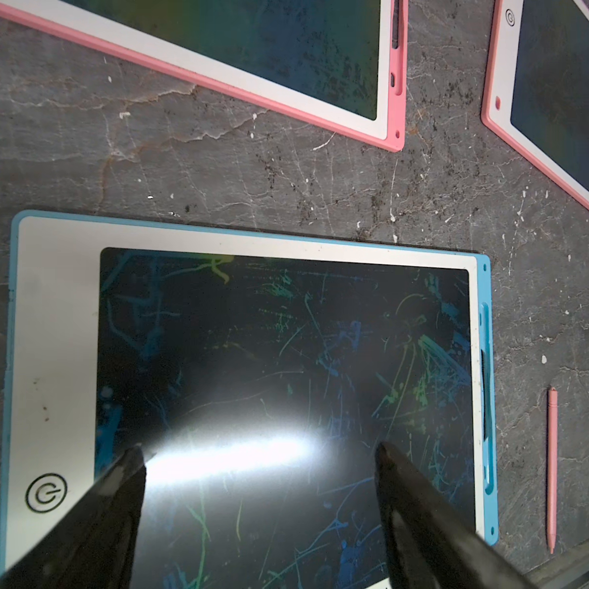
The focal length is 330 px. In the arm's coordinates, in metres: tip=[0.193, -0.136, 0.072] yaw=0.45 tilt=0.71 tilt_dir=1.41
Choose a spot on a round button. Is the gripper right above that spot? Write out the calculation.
Round button: pixel (47, 489)
Where the gripper would land: (202, 418)
Error right in the image ≈ -0.058 m
Error up in the image ≈ -0.017 m
Image right, in the arm's axes = (cos(yaw), sin(yaw)) = (cos(0.45), sin(0.45)) = (0.900, 0.435)
Image up, in the arm's axes = (-sin(yaw), cos(yaw)) = (-0.435, 0.900)
Move = error right · image right + error up · image up = -0.058 · (0.900, 0.435) + (-0.017) · (-0.435, 0.900) = (-0.045, -0.041) m
Target = tip + move = (0.193, -0.136) + (-0.045, -0.041) = (0.148, -0.177) m
Distance to move = √((-0.045)² + (-0.041)²) = 0.061 m
Lined up (within 0.02 m)? 0.061 ≥ 0.02, so no
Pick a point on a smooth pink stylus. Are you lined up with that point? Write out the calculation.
Smooth pink stylus: pixel (551, 397)
Where the gripper would land: (202, 418)
Error right in the image ≈ 0.294 m
Error up in the image ≈ -0.020 m (as if seen from straight overhead; perspective puts the point's pixel above the landing spot)
Image right, in the arm's axes = (cos(yaw), sin(yaw)) = (cos(0.45), sin(0.45)) = (0.900, 0.435)
Image up, in the arm's axes = (-sin(yaw), cos(yaw)) = (-0.435, 0.900)
Move = error right · image right + error up · image up = 0.294 · (0.900, 0.435) + (-0.020) · (-0.435, 0.900) = (0.273, 0.110) m
Target = tip + move = (0.193, -0.136) + (0.273, 0.110) = (0.466, -0.026) m
Distance to move = √(0.273² + 0.110²) = 0.294 m
Lined up (within 0.02 m)? 0.294 ≥ 0.02, so no
